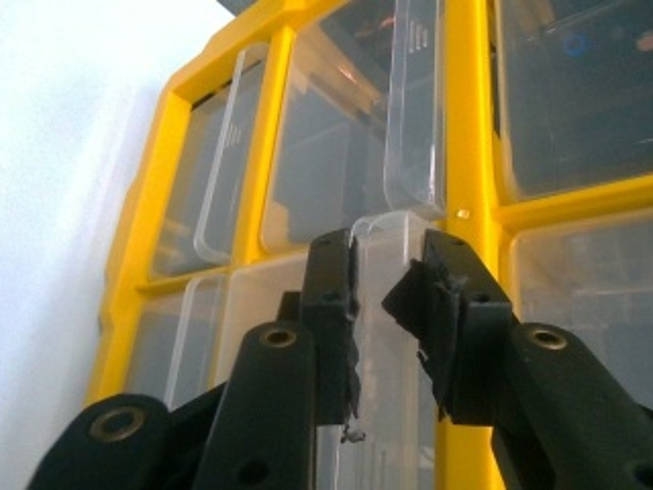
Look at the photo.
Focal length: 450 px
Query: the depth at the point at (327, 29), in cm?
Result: 20.0 centimetres
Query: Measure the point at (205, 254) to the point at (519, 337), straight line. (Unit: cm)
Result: 14.2 centimetres
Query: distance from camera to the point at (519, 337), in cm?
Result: 6.9 centimetres
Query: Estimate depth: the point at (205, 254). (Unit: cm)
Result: 18.6 centimetres
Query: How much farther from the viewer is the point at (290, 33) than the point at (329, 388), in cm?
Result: 13.5 centimetres
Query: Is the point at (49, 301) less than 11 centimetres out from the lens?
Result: No
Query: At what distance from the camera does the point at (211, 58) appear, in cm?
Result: 25.1 centimetres
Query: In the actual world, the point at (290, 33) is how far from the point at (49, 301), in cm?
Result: 17.9 centimetres
